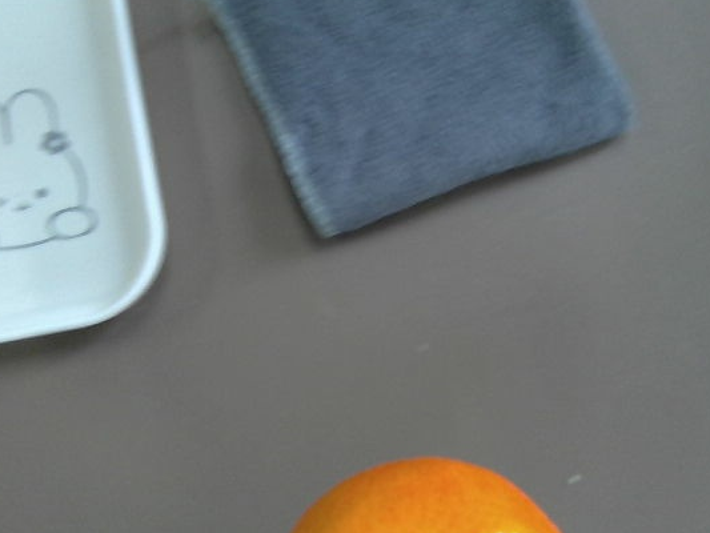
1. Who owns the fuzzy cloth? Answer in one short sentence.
I can't tell who owns the cloth from a photo.
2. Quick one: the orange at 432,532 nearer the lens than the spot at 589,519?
yes
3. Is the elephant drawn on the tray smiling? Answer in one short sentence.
The drawing on the tray isn't an elephant; it looks like a bunny.
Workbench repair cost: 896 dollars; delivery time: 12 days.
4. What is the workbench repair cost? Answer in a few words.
896 dollars
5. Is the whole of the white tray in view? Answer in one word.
No
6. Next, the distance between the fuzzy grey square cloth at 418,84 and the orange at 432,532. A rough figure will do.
15 centimetres
